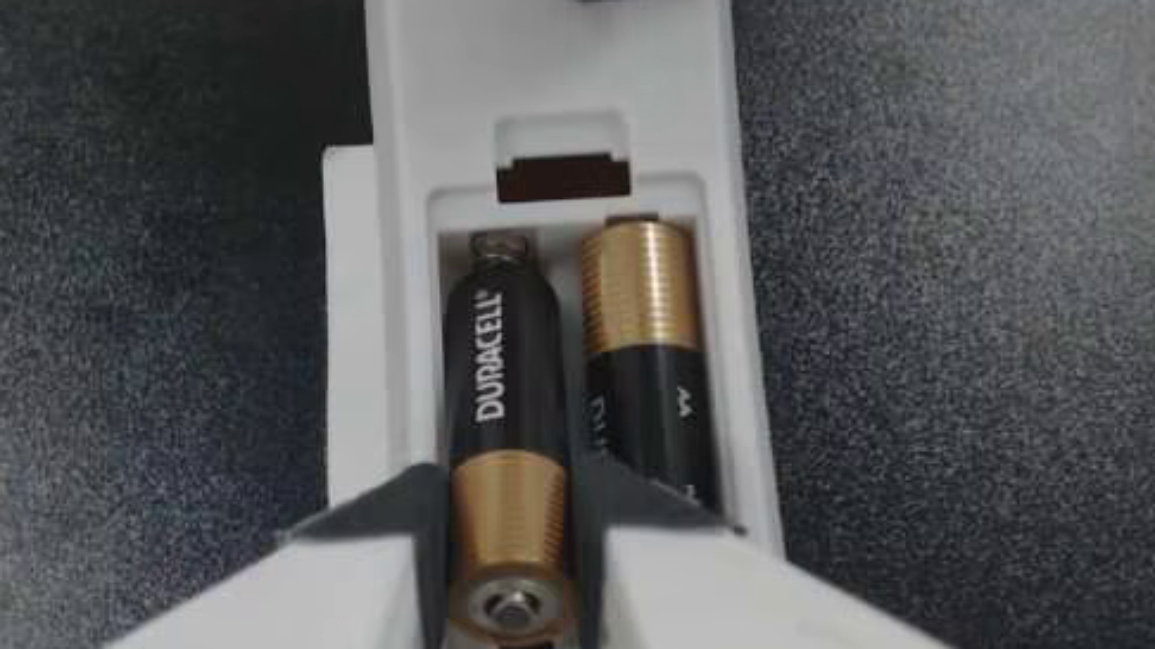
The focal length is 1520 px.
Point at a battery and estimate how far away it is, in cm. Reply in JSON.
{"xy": [647, 383], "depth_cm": 17.3}
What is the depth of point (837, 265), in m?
0.200
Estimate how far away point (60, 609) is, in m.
0.191
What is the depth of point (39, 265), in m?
0.203
